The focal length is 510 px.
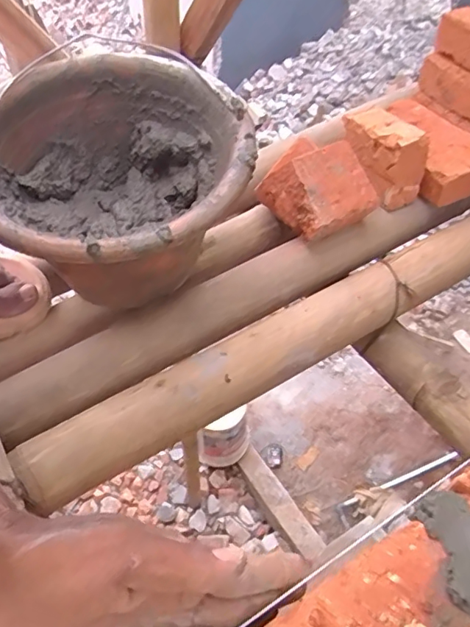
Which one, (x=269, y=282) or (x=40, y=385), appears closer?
(x=40, y=385)

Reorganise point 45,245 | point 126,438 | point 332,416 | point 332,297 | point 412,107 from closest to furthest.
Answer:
1. point 45,245
2. point 126,438
3. point 332,297
4. point 412,107
5. point 332,416

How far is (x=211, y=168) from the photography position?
50.5 centimetres

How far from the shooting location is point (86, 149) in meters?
0.539

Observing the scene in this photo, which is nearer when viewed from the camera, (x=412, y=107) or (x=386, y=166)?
(x=386, y=166)

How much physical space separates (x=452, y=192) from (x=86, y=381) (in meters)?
0.447

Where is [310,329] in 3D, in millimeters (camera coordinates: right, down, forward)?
(73, 16, 509)

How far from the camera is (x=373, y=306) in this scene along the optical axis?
52.5 cm

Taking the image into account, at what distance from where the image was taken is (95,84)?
0.511m

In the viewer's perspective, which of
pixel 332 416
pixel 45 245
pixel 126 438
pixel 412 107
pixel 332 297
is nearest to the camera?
pixel 45 245

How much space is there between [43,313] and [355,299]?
1.047 ft

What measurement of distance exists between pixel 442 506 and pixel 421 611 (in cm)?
6.5

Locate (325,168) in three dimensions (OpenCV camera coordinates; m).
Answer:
(0.096, -0.155, 0.555)

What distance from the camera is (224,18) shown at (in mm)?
849

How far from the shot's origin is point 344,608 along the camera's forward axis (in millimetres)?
281

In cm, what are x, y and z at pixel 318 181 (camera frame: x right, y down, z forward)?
(8.9, -14.1, 55.2)

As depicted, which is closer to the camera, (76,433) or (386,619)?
(386,619)

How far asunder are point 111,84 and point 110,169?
89mm

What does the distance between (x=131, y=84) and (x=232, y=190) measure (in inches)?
7.55

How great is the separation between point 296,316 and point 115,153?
0.892 feet

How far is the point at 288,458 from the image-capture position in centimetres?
272.4

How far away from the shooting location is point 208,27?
88.2 centimetres

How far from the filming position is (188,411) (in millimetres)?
464
